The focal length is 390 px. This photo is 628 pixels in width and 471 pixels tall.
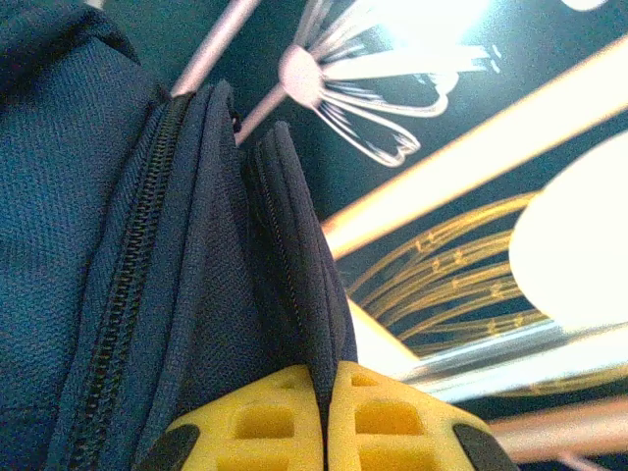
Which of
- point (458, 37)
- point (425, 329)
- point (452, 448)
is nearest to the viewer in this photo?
point (452, 448)

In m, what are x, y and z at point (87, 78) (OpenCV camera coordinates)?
(-0.062, -0.044, 0.105)

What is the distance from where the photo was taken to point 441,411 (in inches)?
2.58

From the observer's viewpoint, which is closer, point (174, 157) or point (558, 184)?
point (174, 157)

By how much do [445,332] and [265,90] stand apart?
1.124ft

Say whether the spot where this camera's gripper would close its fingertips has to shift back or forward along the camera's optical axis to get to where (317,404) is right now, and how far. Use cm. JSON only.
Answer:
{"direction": "back", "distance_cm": 2.4}

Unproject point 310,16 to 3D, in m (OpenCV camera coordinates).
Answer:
(-0.002, -0.149, 0.256)

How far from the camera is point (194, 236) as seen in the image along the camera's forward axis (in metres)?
0.092

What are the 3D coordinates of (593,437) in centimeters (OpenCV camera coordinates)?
(27.3, 19.3, 37.5)

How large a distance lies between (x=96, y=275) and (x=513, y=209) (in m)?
0.337

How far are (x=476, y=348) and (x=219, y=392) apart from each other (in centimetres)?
45.2

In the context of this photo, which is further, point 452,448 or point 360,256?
point 360,256

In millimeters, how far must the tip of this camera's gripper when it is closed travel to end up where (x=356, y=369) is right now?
14

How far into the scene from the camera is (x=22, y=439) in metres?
0.075

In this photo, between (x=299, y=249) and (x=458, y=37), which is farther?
(x=458, y=37)

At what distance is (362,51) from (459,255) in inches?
8.47

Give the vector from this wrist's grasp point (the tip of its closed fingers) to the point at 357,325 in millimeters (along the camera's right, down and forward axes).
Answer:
(52, 71, 386)

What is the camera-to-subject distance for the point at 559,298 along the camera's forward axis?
40.2cm

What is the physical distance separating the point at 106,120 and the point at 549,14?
0.265 m

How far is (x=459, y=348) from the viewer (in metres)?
0.481

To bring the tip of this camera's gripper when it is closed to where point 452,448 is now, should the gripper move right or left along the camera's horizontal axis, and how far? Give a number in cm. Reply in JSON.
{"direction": "right", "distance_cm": 1.8}

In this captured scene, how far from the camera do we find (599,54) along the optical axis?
248 mm

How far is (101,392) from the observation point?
0.076 meters

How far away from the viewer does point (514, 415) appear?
433 mm

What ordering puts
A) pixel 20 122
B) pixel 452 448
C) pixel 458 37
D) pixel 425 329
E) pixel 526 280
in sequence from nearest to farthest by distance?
pixel 452 448 < pixel 20 122 < pixel 458 37 < pixel 526 280 < pixel 425 329

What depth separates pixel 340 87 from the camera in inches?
11.24

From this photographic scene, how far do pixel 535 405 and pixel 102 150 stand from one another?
19.21 inches
